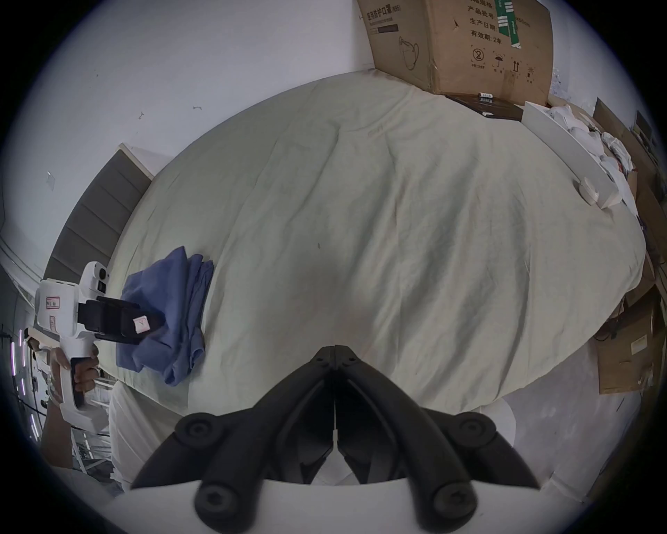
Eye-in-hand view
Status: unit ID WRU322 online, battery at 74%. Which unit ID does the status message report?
The unit ID is WRU322.
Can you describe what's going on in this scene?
A bed with a pale greenish sheet fills most of the view, with a folded blue cloth near its left side. A hand is holding a white and black gripper device by the cloth, and another black gripper sits at the bottom of the view. Cardboard boxes stand beyond the bed and along the right side.
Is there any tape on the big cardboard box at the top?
Yes, there is a strip of green tape on it.
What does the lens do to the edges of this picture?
The wide fisheye-style lens curves the scene and leaves the corners black.
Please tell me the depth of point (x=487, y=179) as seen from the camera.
183 mm
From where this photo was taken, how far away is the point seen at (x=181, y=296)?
181 mm
